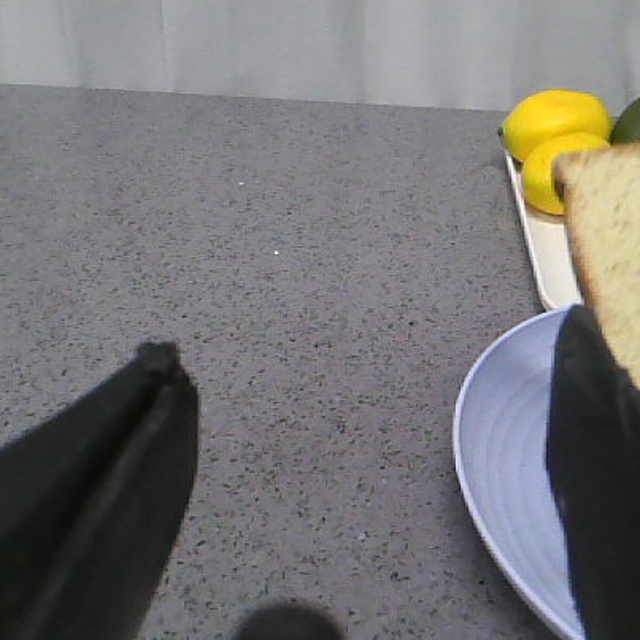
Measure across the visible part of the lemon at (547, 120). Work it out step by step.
Physical size ≈ 7.9 cm
Edge pixels: (499, 134), (603, 106)
Apparent size = √((603 - 499)² + (134 - 106)²) = 108 px
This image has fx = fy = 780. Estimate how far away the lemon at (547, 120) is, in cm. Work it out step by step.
Depth = focal length × physical size / apparent size = 780 × 7.9 / 108 = 57.1 cm
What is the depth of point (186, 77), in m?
0.724
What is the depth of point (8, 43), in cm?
71.5
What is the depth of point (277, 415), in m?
0.376
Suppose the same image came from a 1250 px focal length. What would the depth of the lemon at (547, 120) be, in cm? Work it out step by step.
Depth = focal length × physical size / apparent size = 1250 × 7.9 / 108 = 91.4 cm
